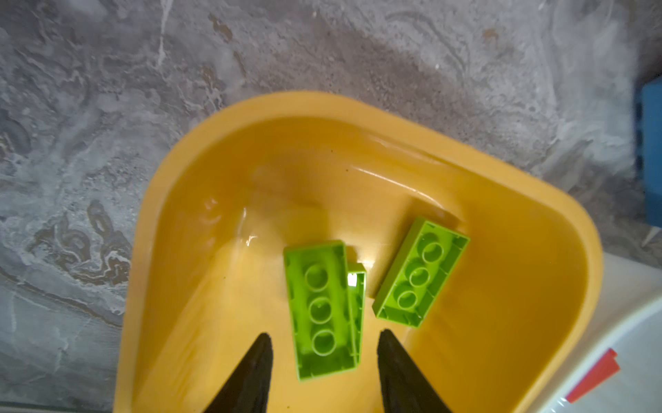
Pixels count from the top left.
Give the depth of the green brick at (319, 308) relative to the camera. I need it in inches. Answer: It's roughly 4.9 in from the lens.
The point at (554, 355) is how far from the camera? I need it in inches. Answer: Depth: 3.7 in.
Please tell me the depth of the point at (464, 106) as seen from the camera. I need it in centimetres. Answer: I'd estimate 12.7 cm.
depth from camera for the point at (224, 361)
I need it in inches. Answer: Its depth is about 6.2 in.
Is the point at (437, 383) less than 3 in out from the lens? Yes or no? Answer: No.
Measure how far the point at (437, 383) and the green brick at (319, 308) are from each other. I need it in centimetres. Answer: Best guess: 8.3 cm.
